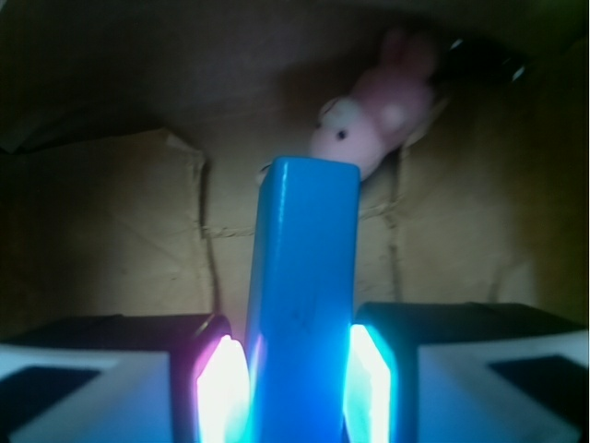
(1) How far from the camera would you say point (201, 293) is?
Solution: I'd say 17.1 cm.
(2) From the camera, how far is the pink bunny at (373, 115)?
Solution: The camera is 14.4 cm from the pink bunny at (373, 115).
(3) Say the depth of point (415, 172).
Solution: Roughly 18.2 cm from the viewpoint.
